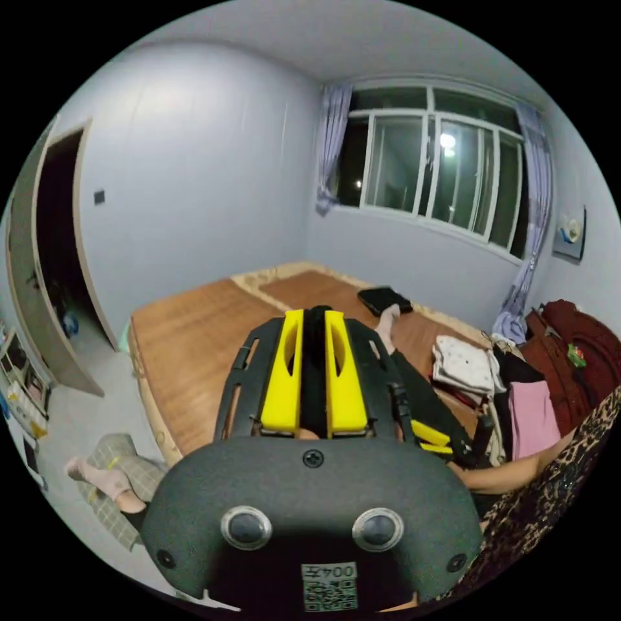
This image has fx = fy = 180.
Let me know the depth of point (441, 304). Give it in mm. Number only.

2096

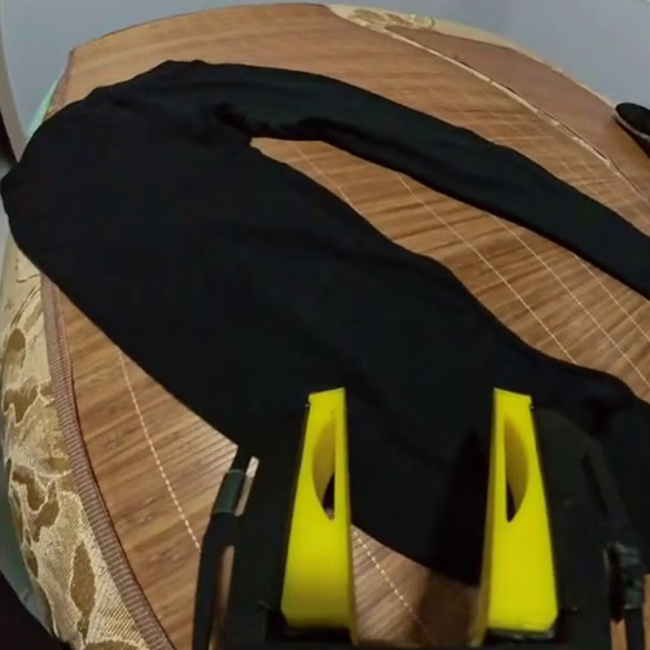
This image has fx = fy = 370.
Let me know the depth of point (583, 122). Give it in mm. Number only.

753

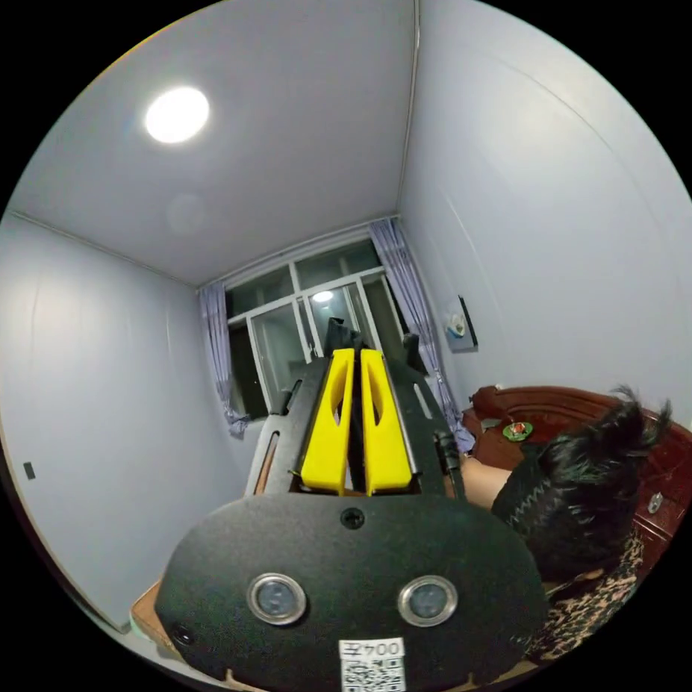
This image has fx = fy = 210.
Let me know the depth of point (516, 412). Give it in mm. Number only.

1205

